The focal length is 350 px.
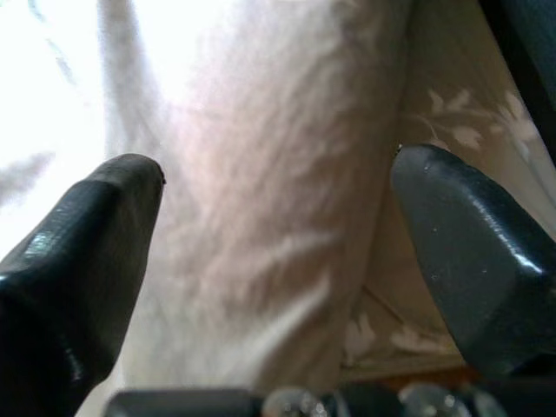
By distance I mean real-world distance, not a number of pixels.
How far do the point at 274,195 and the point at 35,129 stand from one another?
179 millimetres

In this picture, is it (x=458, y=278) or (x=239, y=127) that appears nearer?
(x=458, y=278)

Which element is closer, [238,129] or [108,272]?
[108,272]

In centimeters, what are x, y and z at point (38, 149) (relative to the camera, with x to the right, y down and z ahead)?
(-15.4, -3.5, 22.4)

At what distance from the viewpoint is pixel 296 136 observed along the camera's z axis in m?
0.178

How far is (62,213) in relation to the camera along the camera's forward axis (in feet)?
0.208

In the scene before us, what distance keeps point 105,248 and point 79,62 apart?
231 mm

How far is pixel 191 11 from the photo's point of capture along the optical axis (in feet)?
0.716

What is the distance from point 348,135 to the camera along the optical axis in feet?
0.617

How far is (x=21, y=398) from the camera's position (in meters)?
0.053

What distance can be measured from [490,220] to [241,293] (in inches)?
4.60

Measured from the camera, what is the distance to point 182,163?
0.183 m

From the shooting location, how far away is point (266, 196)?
6.69 inches

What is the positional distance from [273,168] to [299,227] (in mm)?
32

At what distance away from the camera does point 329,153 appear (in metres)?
0.181

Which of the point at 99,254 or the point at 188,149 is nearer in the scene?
the point at 99,254

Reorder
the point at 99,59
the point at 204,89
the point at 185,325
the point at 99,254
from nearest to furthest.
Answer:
1. the point at 99,254
2. the point at 185,325
3. the point at 204,89
4. the point at 99,59

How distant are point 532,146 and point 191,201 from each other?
0.948 ft

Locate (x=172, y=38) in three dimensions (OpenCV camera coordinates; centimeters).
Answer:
(-6.5, -10.4, 21.7)

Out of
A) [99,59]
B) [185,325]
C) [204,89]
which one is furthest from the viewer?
[99,59]

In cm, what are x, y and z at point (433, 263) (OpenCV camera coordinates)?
(3.7, 1.4, 8.2)

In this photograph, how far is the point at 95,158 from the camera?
0.202 m

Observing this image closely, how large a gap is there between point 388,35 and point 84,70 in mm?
202
